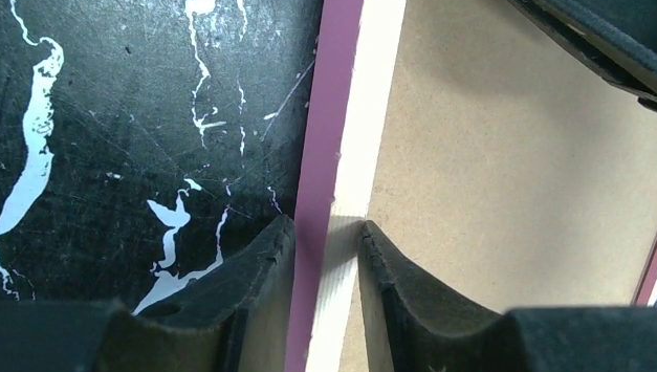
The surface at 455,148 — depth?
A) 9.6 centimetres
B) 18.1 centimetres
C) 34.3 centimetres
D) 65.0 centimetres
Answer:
B
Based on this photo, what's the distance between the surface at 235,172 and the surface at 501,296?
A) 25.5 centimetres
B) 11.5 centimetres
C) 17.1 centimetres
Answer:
C
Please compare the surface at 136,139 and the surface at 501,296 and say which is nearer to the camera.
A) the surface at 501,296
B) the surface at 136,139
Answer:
B
